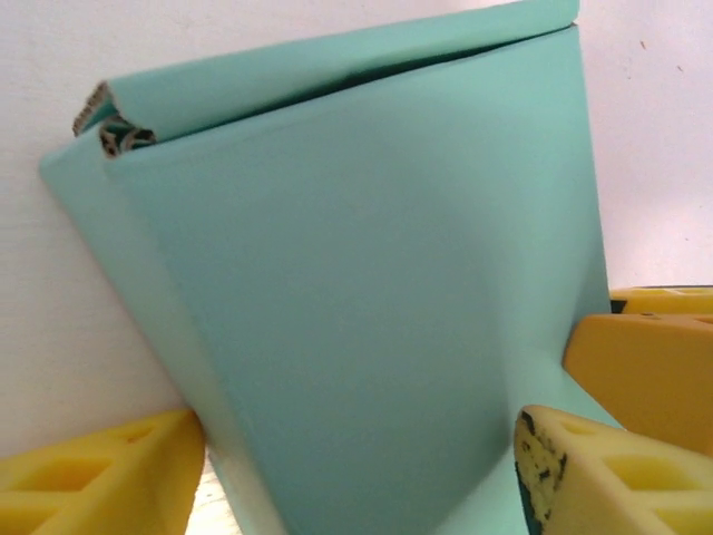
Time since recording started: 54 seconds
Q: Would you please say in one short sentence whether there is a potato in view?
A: No, there is no potato in view.
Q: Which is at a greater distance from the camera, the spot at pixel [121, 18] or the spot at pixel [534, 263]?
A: The spot at pixel [534, 263]
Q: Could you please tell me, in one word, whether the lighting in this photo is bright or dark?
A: Bright
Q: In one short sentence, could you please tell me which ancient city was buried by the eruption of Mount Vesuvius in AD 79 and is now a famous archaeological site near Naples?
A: The city was Pompeii.
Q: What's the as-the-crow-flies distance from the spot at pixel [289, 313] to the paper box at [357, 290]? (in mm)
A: About 13 mm
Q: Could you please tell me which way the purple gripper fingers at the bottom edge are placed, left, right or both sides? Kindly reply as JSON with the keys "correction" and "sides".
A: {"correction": "The gripper fingers are yellow, not purple.", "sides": "both"}
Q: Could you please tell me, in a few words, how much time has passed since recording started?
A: 54 seconds
